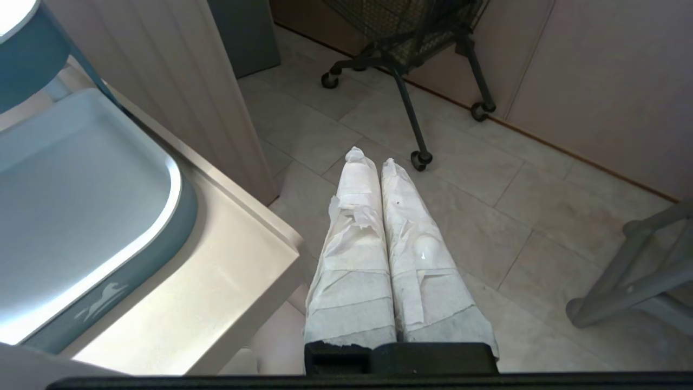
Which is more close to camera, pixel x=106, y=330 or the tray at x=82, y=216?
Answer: pixel x=106, y=330
